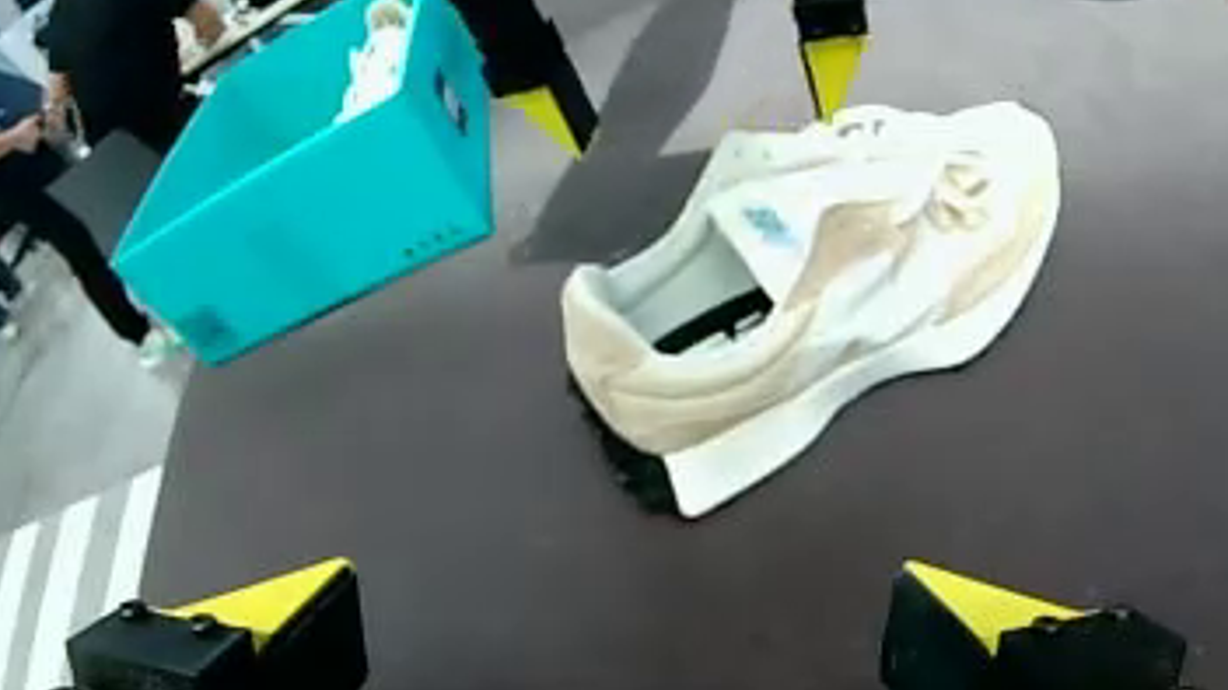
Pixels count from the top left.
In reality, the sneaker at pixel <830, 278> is 13 centimetres wide.
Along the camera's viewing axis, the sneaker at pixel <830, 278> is 30 centimetres out.
